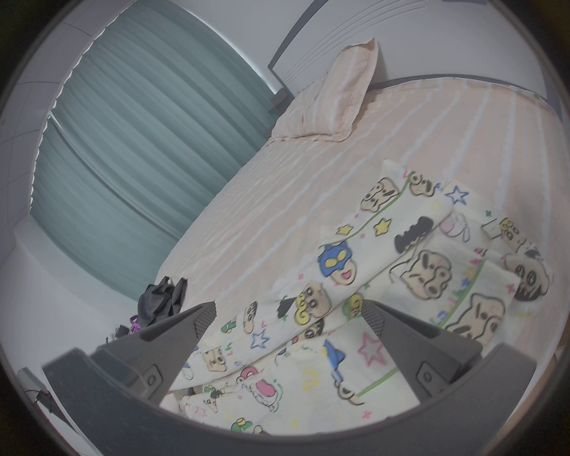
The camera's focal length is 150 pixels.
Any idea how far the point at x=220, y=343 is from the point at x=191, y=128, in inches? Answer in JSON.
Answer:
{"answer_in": 61.8}
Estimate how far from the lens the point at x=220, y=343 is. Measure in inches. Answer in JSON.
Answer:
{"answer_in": 8.5}
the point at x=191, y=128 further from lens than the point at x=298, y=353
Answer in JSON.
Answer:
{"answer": true}
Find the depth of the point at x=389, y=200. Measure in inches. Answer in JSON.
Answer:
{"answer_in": 6.1}
